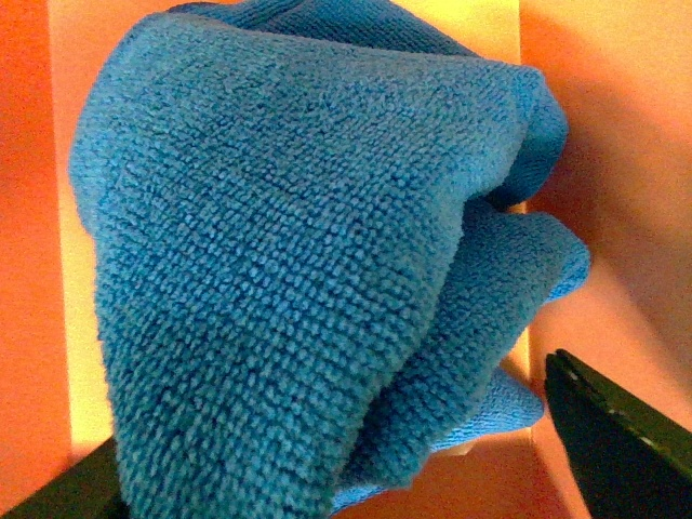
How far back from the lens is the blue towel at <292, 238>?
Approx. 65 mm.
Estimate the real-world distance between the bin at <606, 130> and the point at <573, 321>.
Approx. 66 mm.
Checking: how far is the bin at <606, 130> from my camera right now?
Approx. 135 mm.
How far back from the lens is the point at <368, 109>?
Approx. 77 mm.
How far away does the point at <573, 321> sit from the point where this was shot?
Approx. 154 mm.
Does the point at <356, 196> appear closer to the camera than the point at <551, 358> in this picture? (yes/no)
Yes.
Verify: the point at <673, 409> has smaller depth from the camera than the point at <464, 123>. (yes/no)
No.
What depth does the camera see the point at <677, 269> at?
Approx. 111 mm.
